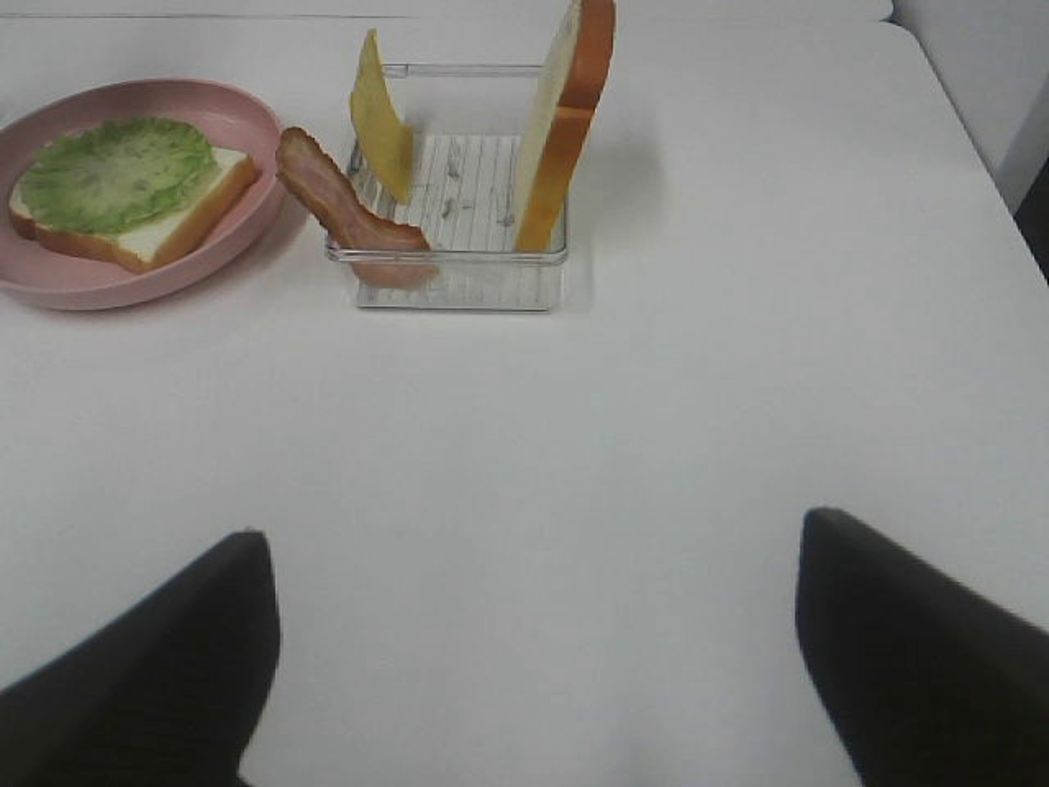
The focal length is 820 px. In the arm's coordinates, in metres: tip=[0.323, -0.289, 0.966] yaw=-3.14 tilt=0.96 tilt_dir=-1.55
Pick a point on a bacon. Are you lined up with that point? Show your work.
Bacon: at (307, 171)
Going straight down, the gripper lands: below the picture
Offset right in the picture ≈ -0.111 m
Offset up in the picture ≈ 0.283 m
Picture right, in the arm's axes = (cos(yaw), sin(yaw)) = (cos(-3.14), sin(-3.14)) = (-1.000, -0.002)
Picture up, in the arm's axes = (-sin(yaw), cos(yaw)) = (0.002, -1.000)
Move = offset right × picture right + offset up × picture up = -0.111 × (-1.000, -0.002) + 0.283 × (0.002, -1.000) = (0.112, -0.283) m
Target = tip + move = (0.323, -0.289) + (0.112, -0.283) = (0.435, -0.572) m
Distance to move = √(0.112² + (-0.283)²) = 0.304 m
Lined up (within 0.02 m)? 0.304 ≥ 0.02, so no
